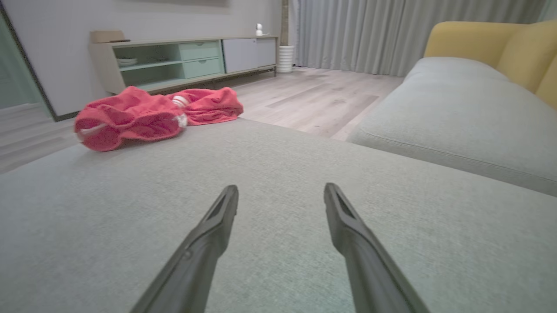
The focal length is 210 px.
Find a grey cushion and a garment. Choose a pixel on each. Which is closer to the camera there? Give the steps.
Grey cushion: at (101, 210), depth ≈ 23.9 cm
Garment: at (130, 115), depth ≈ 35.6 cm
Compare the depths: 23.9 < 35.6
Answer: grey cushion
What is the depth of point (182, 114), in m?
0.40
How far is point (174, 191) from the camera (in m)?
0.26
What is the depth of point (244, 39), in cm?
232.9
